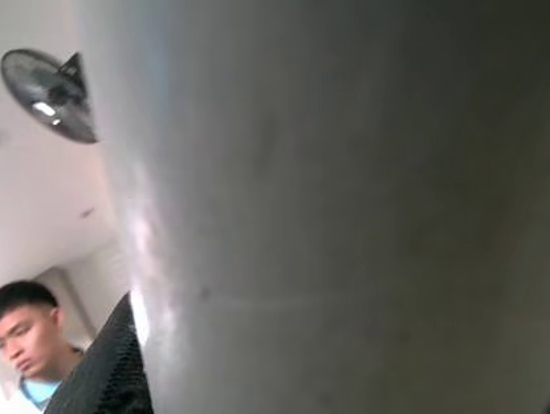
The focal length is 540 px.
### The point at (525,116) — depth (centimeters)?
approx. 4.4 centimetres

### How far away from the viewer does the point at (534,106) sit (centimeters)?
approx. 4.4 centimetres

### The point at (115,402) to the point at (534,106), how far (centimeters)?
approx. 5.3 centimetres

